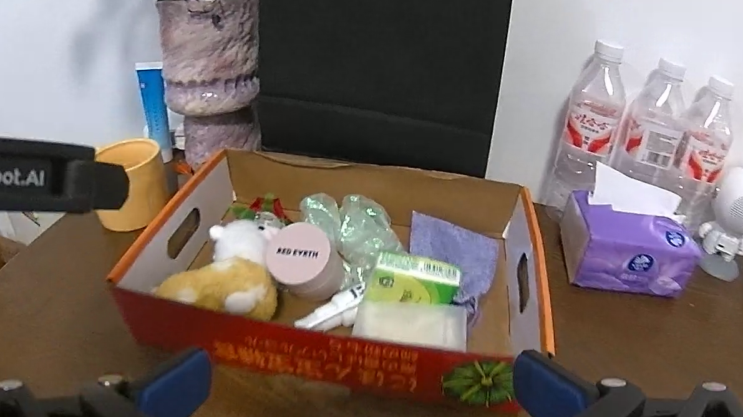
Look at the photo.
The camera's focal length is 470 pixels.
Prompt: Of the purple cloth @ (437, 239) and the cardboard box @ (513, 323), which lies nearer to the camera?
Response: The cardboard box.

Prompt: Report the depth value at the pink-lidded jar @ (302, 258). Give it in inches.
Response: 14.6 inches.

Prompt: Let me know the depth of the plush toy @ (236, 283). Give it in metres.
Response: 0.342 metres.

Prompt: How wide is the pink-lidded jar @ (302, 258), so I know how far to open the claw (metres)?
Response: 0.053 metres.

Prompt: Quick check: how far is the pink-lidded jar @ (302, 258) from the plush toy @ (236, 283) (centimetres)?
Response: 5.8 centimetres.

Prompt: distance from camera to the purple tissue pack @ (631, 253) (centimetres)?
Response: 39.8 centimetres.

